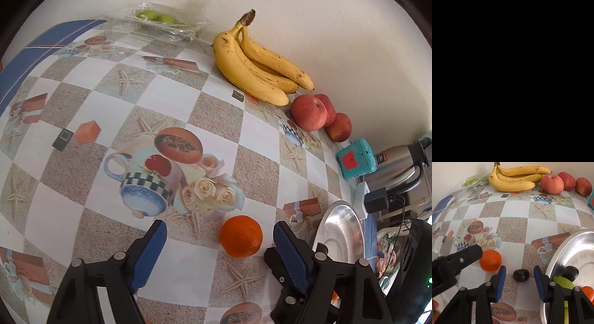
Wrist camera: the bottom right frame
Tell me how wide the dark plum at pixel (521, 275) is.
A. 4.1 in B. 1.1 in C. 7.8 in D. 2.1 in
B
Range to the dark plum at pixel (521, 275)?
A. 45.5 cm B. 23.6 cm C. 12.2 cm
C
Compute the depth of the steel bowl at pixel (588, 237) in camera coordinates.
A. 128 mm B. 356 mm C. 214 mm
A
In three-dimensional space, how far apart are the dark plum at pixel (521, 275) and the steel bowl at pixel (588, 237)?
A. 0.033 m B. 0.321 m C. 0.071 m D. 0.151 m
D
